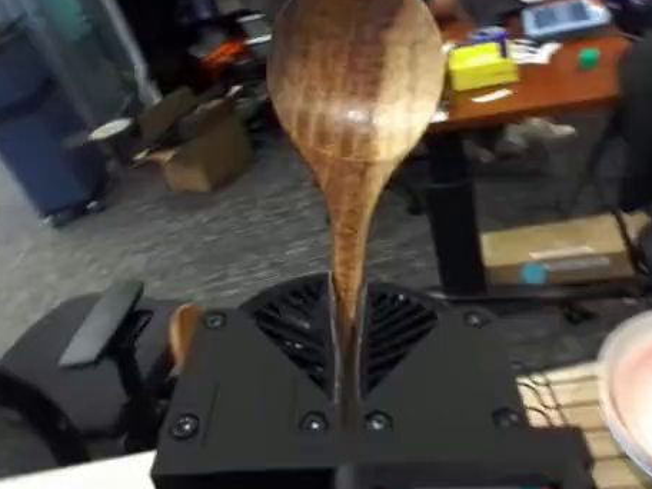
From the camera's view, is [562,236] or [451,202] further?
[562,236]

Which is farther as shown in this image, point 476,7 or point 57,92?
point 57,92

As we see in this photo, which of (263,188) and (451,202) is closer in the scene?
(451,202)

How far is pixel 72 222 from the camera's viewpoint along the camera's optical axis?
3.299 metres

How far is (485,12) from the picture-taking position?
1940 mm

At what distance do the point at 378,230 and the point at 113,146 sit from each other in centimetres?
236.8

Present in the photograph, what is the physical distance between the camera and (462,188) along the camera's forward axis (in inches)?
58.98

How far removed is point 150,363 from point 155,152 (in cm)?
199.7

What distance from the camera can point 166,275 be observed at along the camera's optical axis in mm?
2554

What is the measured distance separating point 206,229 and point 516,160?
1636mm

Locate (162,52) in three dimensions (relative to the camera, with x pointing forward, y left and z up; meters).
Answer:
(3.411, 1.061, 1.252)

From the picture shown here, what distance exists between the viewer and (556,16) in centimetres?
163.8

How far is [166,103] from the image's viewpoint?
2956 millimetres

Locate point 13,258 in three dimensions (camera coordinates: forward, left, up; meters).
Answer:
(3.105, 1.818, -0.078)

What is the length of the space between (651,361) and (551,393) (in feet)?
0.340

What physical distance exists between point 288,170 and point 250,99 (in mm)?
686

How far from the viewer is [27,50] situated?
10.499ft

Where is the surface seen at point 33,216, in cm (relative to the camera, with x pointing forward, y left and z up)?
(352.8, 193.8, 18.6)

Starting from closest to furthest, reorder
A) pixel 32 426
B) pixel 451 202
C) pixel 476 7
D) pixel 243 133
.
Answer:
pixel 32 426, pixel 451 202, pixel 476 7, pixel 243 133

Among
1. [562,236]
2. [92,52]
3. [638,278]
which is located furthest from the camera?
[92,52]

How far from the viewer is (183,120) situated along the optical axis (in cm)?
290.2

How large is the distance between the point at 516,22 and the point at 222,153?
1.928m

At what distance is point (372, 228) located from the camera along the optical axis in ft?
7.943
